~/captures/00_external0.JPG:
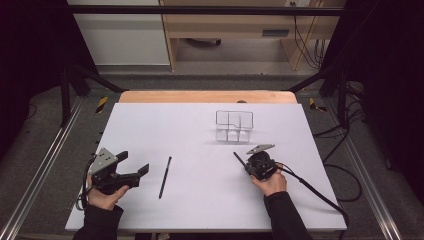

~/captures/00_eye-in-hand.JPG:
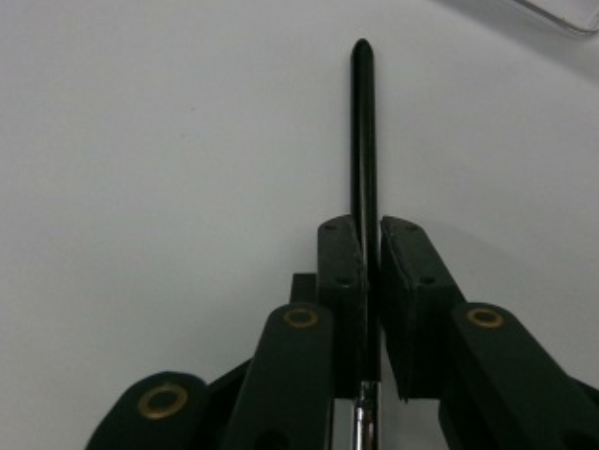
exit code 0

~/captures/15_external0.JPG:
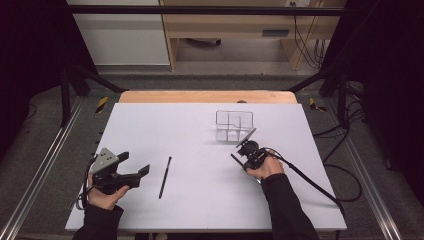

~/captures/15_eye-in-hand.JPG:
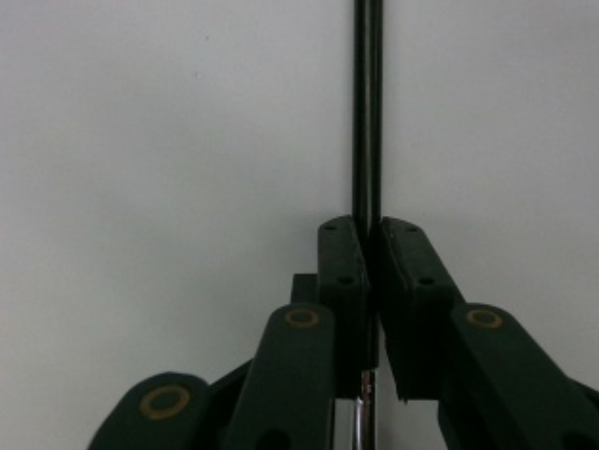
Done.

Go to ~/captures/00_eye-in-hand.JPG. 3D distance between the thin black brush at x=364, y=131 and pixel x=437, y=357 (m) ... 0.072
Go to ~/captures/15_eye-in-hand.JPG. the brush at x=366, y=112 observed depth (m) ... 0.104
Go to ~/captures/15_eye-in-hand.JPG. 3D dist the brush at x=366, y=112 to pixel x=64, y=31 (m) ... 0.082
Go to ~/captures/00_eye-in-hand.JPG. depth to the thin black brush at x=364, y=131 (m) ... 0.122
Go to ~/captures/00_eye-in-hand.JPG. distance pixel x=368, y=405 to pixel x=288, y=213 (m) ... 0.056
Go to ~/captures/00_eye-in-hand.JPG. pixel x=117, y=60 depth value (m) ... 0.139
